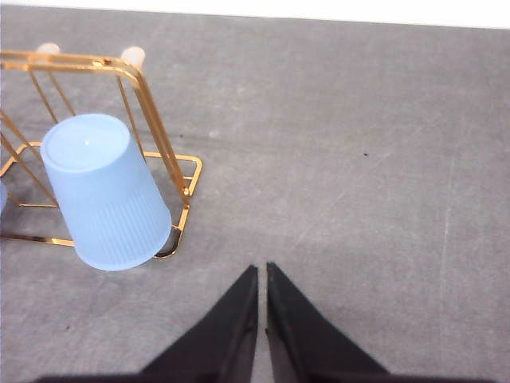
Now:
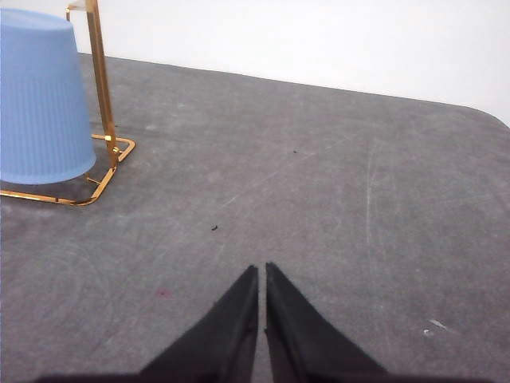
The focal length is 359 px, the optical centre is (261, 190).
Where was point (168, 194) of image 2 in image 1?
[239, 235]
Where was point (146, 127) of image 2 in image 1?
[209, 133]
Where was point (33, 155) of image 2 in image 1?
[120, 252]
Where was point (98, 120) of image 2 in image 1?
hidden
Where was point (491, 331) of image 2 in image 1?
out of view
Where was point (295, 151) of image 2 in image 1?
[366, 153]
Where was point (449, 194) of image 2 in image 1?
out of view
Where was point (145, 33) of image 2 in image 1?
out of view
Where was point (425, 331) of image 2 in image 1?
out of view
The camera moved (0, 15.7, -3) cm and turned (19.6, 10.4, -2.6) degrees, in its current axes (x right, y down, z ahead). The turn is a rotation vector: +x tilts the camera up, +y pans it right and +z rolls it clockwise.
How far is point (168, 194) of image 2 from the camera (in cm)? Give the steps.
In image 1: (239, 235)
Lens distortion: small
With the camera's turn undone = (239, 235) rotated by (-19.6, -10.4, 2.6) degrees = (160, 372)
Shift in y = 372 - 194 = 178 px
Pixels from centre = 372 - 190 = 182 px
Depth = (focal length * move down - pixels from centre * move ahead) / shift = (359 * 15.7 - 182 * (-3)) / 178 = (5636.3 - (-546)) / 178 = 6182.3 / 178 = 34.7 cm
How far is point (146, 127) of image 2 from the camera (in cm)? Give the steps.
In image 1: (209, 133)
Lens distortion: small
With the camera's turn undone = (209, 133) rotated by (-19.6, -10.4, 2.6) degrees = (139, 254)
Shift in y = 254 - 127 = 127 px
Pixels from centre = 254 - 190 = 64 px
Depth = (focal length * move down - pixels from centre * move ahead) / shift = (359 * 15.7 - 64 * (-3)) / 127 = (5636.3 - (-192)) / 127 = 5828.3 / 127 = 45.9 cm
